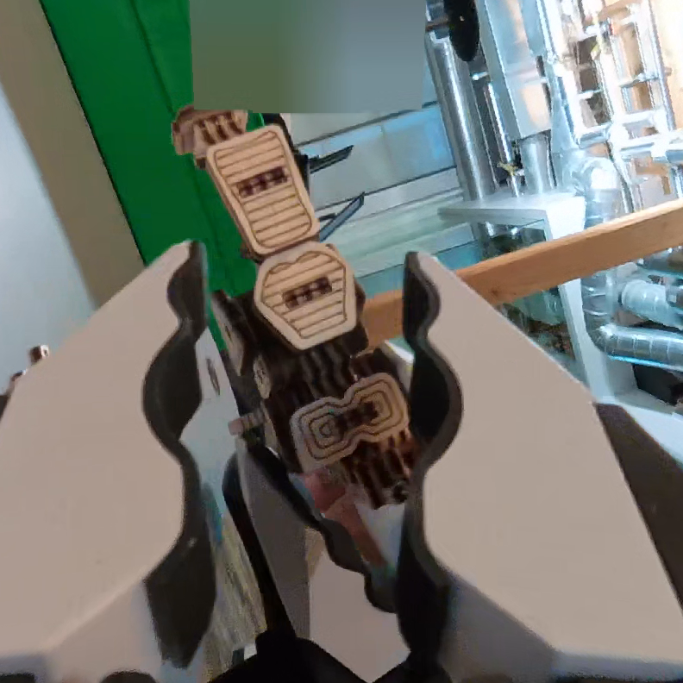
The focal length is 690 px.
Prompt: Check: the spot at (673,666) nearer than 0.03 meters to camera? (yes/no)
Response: no

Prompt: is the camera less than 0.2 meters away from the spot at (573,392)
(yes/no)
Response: yes

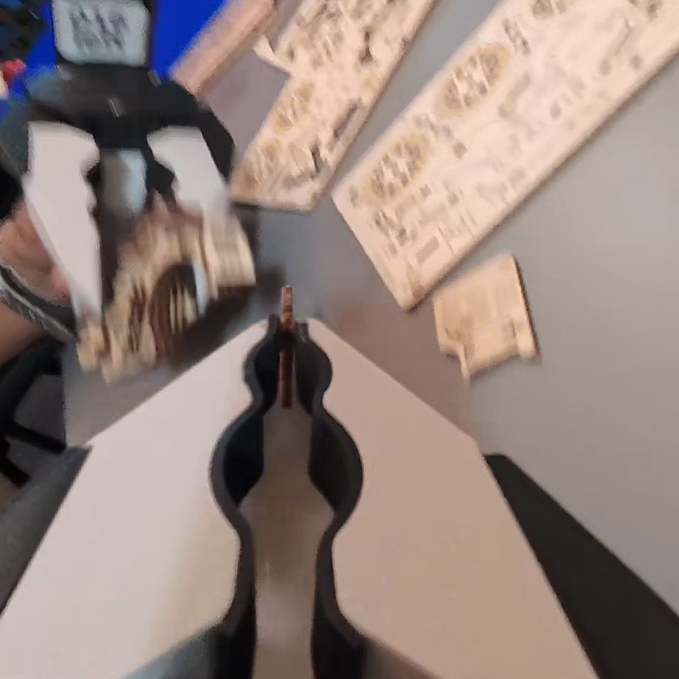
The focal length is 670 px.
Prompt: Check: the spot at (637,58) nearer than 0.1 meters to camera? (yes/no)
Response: no

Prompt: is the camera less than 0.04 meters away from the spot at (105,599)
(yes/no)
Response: no

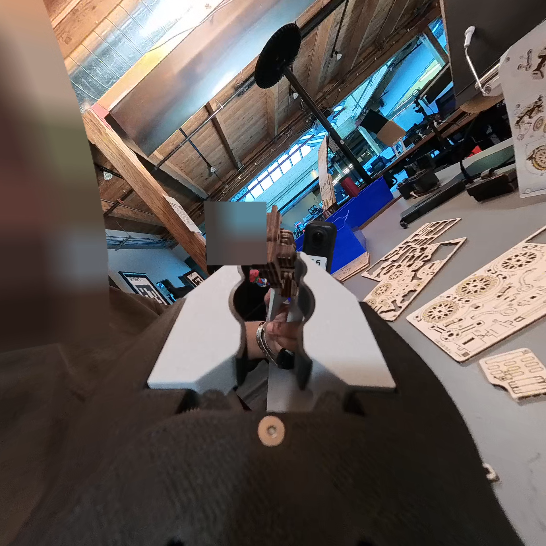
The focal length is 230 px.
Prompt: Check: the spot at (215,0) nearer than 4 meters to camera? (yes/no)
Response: yes

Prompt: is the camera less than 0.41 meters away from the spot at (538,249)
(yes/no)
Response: yes

